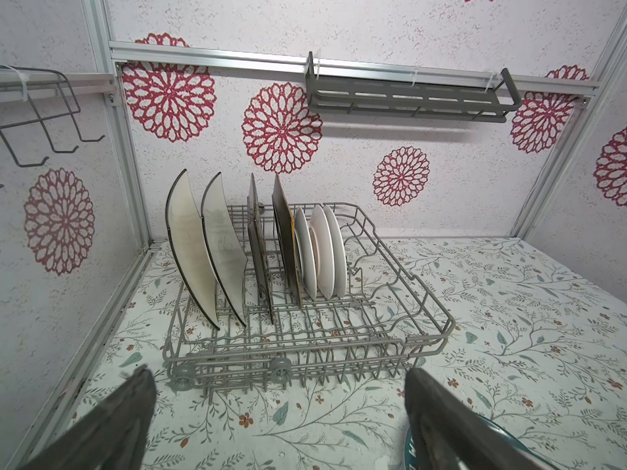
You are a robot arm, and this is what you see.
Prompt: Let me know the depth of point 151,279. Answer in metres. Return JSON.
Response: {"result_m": 0.553}

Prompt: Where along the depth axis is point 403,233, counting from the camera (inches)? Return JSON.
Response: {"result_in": 35.3}

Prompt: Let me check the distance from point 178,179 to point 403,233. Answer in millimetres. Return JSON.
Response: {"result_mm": 700}

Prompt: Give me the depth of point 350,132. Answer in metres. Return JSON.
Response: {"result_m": 0.716}

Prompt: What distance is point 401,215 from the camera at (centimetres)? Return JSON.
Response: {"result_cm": 87.6}

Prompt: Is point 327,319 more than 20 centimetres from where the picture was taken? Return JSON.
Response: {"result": true}

